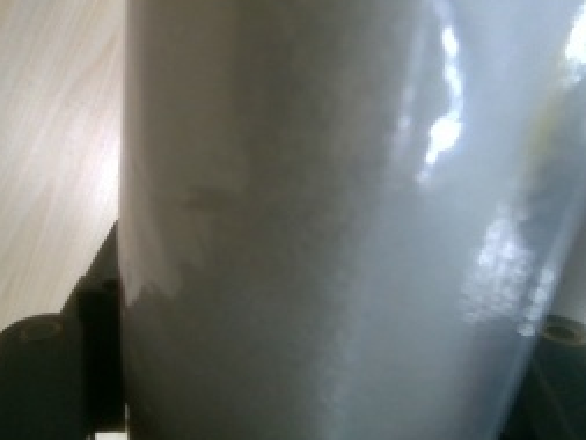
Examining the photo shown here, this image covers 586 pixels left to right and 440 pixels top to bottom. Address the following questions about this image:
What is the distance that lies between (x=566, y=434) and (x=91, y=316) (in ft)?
0.212

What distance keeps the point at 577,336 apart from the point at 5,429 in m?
0.077

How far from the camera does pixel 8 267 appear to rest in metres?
0.227

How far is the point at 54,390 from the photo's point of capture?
0.193 ft

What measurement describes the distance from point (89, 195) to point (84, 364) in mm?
232

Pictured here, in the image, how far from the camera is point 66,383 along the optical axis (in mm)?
60

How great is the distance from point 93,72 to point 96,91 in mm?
11

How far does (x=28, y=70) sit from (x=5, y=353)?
179mm

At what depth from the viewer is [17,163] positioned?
214 millimetres

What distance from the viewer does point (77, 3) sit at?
0.725ft

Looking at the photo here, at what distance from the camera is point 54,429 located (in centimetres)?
5.3

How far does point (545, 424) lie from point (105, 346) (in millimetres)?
59

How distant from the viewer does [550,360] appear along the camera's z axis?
0.073 meters

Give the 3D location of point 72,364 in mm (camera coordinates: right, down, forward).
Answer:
(-29, 19, 64)

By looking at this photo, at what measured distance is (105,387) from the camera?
0.237 feet

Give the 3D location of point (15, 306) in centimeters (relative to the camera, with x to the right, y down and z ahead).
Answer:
(-14.2, 4.5, 24.1)

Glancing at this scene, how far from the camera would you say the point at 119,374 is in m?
0.074

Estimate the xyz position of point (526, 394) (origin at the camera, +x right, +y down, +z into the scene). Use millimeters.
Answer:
(30, 22, 70)
